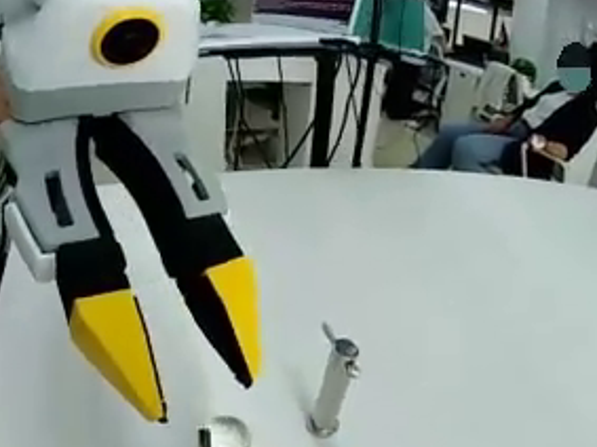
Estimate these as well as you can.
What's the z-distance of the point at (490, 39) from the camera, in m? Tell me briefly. Depth: 5.214 m.
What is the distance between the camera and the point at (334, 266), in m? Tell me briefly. Roughly 0.390 m from the viewpoint.
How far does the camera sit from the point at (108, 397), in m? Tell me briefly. 0.229 m.
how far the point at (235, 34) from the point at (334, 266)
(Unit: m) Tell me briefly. They're about 0.392 m apart.
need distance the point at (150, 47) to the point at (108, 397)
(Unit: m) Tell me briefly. About 0.194 m, straight-line.
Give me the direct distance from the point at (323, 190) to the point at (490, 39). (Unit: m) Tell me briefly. ~5.904 m
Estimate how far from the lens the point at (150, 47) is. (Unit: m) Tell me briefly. 0.154 m from the camera.
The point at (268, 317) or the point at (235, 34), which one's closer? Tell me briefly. The point at (268, 317) sits closer.
